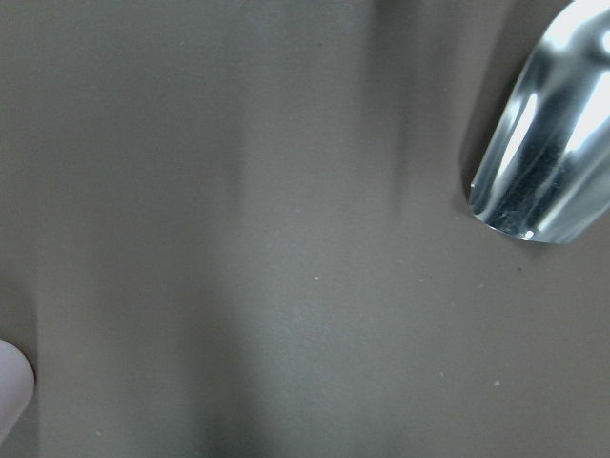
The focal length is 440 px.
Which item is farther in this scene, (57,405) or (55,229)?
(57,405)

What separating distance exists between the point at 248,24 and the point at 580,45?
17.9 cm

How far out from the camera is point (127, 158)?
25.9 cm

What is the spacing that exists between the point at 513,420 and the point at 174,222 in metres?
0.262

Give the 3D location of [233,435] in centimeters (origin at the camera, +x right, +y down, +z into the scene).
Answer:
(-4.9, 13.9, 29.5)

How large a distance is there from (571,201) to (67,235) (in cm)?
29.8

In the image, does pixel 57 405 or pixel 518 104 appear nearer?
pixel 518 104

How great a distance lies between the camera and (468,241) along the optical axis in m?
0.277

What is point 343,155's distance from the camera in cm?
26.3

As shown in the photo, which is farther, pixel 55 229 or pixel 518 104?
pixel 55 229

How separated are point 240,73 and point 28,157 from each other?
0.133 metres

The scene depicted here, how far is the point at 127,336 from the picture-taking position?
0.917 feet

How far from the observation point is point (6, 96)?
9.83 inches

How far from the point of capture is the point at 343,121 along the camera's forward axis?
260 mm

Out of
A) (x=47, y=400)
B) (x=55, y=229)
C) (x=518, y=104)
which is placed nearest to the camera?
(x=518, y=104)

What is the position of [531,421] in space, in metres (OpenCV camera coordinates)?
(0.155, 0.133, 0.303)

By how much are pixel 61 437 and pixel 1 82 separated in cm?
22.5

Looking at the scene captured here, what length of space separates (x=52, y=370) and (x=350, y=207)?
0.216m

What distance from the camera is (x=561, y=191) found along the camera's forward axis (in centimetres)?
25.1

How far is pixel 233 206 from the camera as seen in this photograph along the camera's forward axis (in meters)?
0.267

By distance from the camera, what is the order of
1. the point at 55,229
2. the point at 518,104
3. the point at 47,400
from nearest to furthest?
1. the point at 518,104
2. the point at 55,229
3. the point at 47,400

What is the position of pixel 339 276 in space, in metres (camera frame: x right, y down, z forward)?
(0.021, 0.031, 0.278)

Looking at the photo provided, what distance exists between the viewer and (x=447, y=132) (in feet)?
0.864
